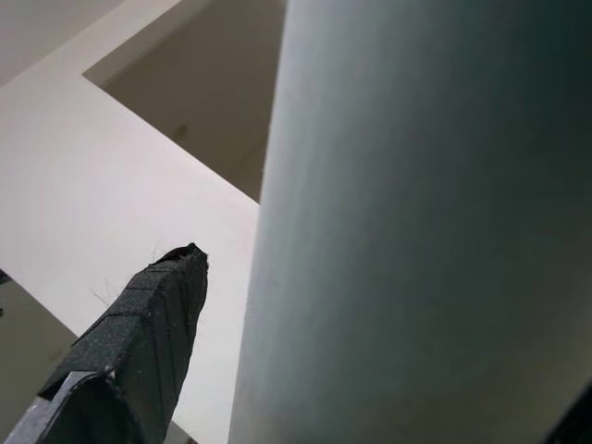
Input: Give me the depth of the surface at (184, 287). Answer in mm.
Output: ~87 millimeters
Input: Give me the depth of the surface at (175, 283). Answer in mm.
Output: ~83 millimeters
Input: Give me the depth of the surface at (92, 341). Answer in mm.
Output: ~66 millimeters
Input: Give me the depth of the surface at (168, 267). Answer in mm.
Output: ~87 millimeters
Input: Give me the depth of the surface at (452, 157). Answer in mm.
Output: ~50 millimeters
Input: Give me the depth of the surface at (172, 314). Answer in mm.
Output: ~79 millimeters
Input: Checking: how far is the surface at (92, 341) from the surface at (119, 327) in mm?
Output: ~5 millimeters
